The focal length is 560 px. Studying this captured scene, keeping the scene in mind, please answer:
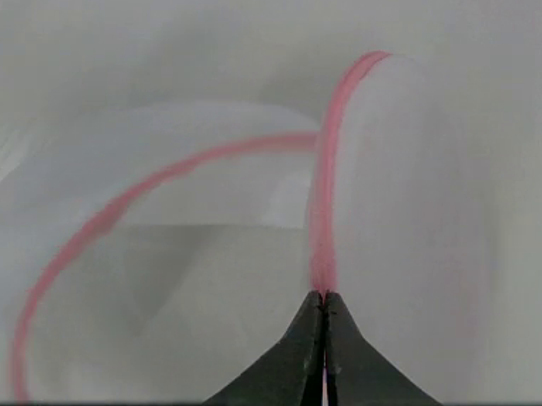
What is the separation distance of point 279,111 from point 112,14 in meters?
0.10

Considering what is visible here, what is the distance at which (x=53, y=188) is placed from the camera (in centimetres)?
27.5

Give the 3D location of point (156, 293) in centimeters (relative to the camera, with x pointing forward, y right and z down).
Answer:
(27.6, -5.5, 4.5)

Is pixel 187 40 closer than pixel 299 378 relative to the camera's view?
No

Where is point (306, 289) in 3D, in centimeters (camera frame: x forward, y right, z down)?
(28.6, 1.9, 4.5)

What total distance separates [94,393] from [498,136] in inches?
10.03

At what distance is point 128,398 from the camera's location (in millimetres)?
268

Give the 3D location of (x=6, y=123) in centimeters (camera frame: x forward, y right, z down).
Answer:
(27.9, -12.5, -3.7)

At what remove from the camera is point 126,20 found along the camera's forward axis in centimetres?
29.2

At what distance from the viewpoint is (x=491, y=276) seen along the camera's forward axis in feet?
0.98

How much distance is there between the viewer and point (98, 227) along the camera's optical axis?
27.5 centimetres

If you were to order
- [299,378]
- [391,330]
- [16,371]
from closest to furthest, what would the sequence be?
[299,378]
[16,371]
[391,330]

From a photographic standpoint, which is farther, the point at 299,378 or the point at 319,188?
the point at 319,188

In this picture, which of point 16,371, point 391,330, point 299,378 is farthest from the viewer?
point 391,330

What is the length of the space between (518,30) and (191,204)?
0.22 metres

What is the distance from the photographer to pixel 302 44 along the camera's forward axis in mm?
302

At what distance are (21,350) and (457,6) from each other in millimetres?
294

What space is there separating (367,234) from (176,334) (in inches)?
4.35

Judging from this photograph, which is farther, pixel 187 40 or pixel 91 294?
pixel 187 40

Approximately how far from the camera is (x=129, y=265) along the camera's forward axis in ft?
0.91

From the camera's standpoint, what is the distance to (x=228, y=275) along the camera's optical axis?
11.09 inches

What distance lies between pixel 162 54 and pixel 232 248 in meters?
0.10

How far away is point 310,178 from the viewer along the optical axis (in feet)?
0.96
